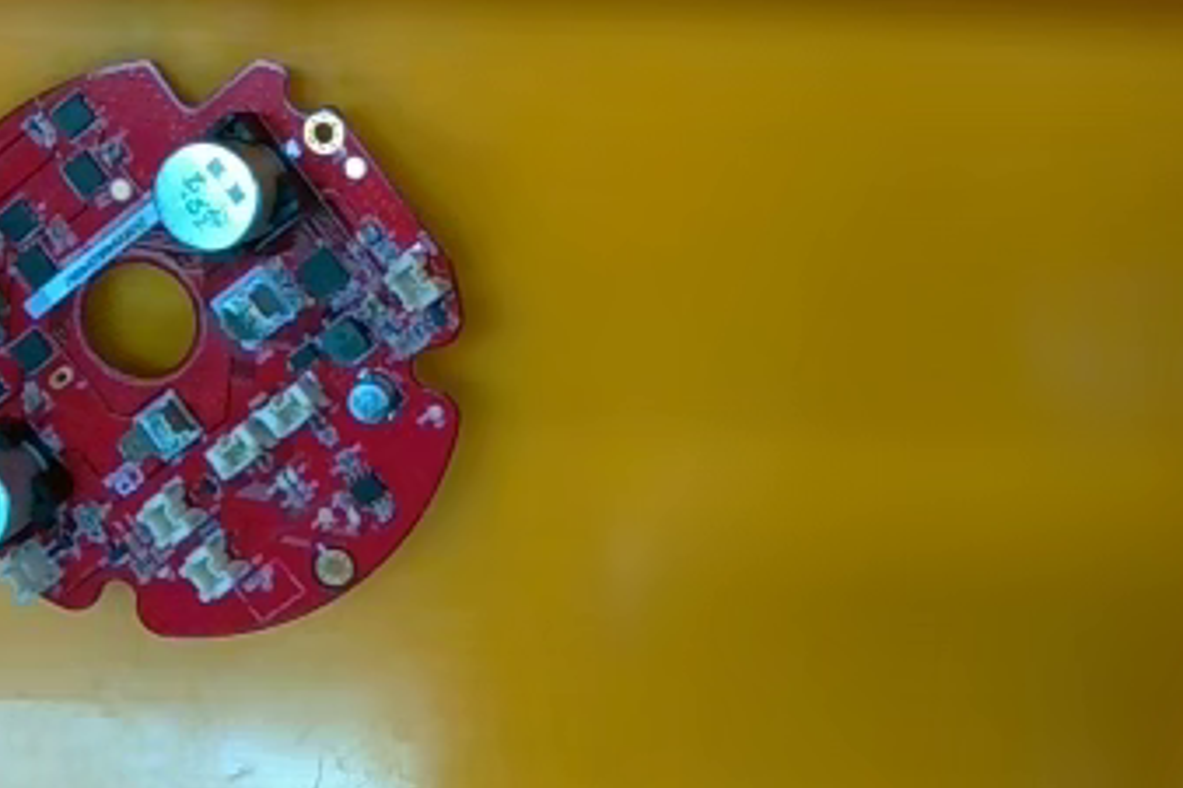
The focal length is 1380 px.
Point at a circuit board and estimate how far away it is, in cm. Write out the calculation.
Position in the image: (295, 432)
Edges: (166, 82), (166, 632)
Size in the image = 632 - 82 = 550 px
True size ≈ 8.8 cm
Distance = focal length · true size / size in the image = 1380 · 8.8 / 550 = 22.1 cm
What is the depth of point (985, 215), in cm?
22.1
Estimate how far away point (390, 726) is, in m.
0.250
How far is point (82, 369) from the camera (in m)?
0.216
